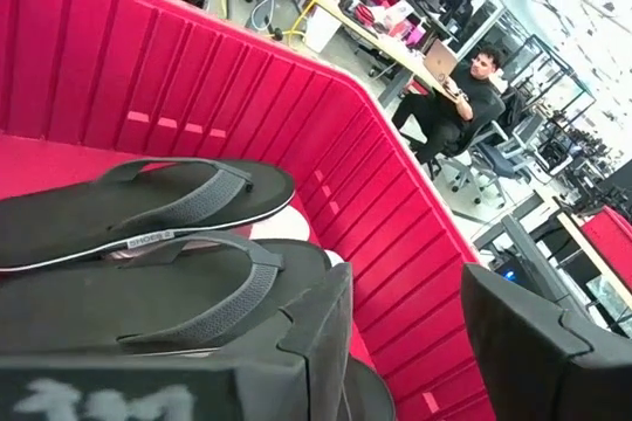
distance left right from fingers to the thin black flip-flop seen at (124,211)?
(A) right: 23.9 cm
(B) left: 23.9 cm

B

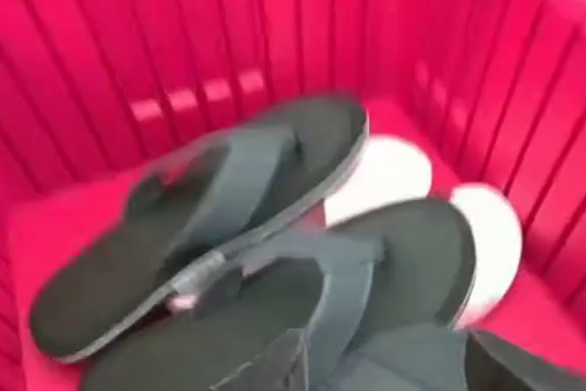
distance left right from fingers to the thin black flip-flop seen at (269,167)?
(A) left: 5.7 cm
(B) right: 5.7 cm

A

